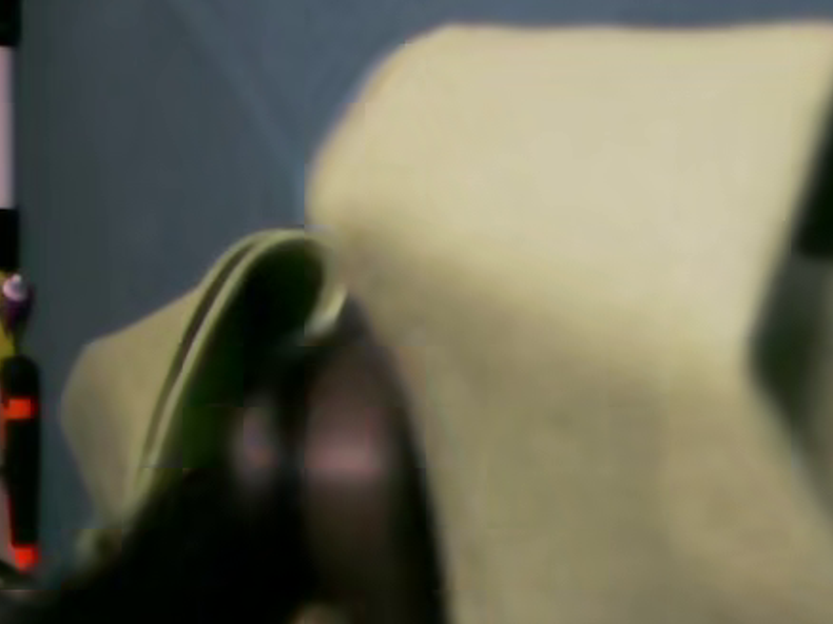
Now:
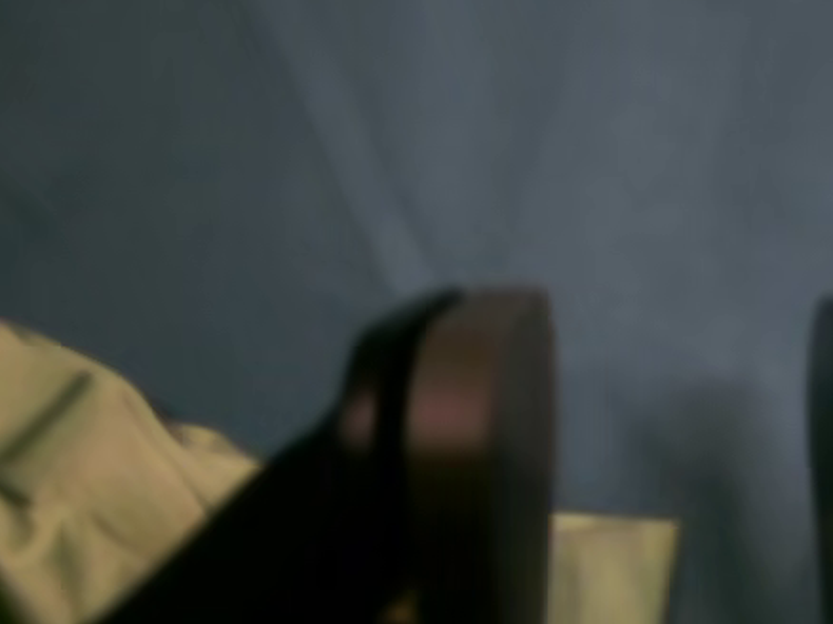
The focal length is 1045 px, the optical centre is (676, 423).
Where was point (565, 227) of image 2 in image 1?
out of view
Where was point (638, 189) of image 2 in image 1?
out of view
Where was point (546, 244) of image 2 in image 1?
[323, 17]
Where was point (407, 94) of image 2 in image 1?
out of view
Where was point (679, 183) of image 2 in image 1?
out of view
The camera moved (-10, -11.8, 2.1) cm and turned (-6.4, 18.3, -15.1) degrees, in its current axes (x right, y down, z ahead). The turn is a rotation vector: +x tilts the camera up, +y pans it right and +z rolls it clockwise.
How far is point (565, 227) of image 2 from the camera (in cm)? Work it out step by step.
Match in image 1: out of view, so can't triangulate
Estimated depth: about 17.4 cm
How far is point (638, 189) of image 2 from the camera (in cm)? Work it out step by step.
Match in image 1: out of view, so can't triangulate
Estimated depth: about 16.6 cm
